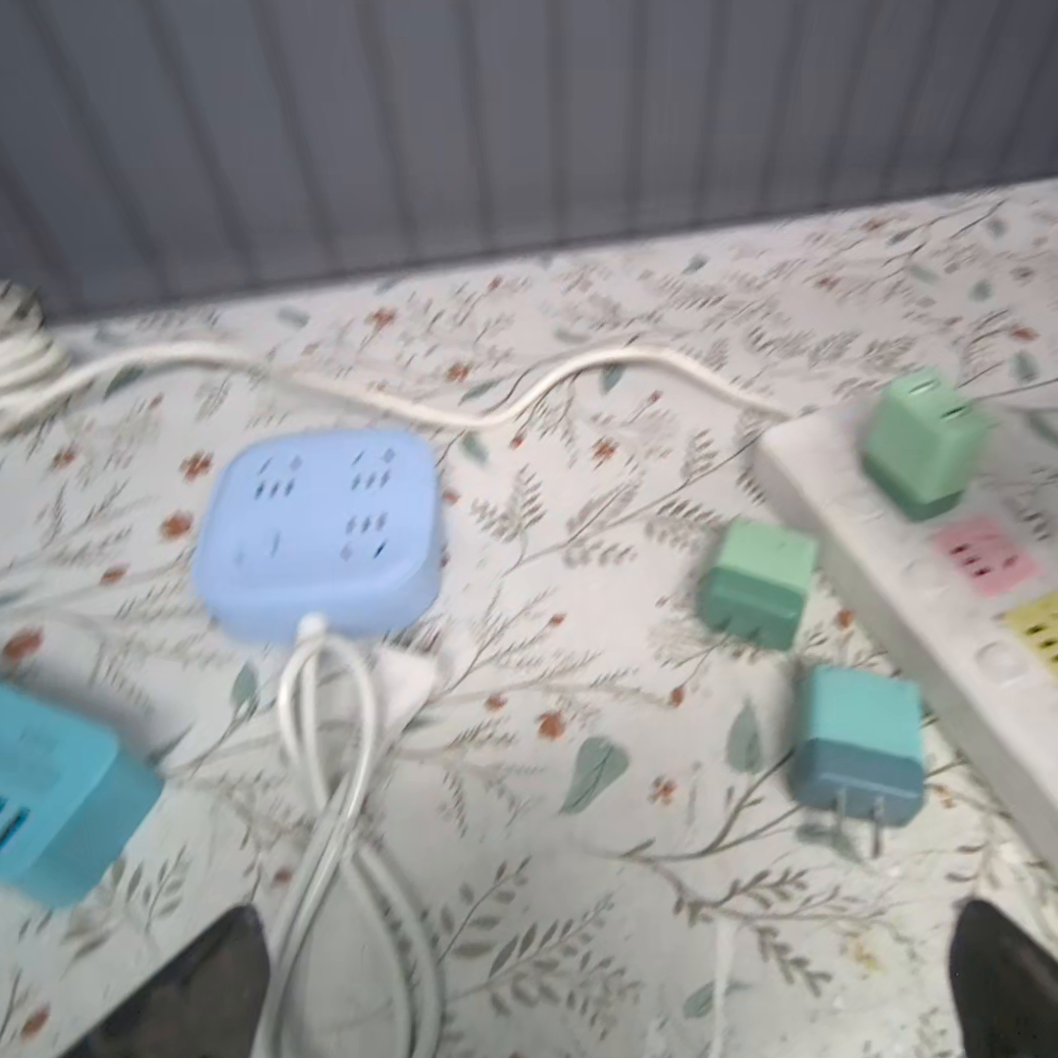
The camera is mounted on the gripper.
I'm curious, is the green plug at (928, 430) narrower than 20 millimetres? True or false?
False
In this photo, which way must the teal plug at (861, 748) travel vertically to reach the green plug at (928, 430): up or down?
Up
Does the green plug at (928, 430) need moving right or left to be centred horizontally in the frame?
Left
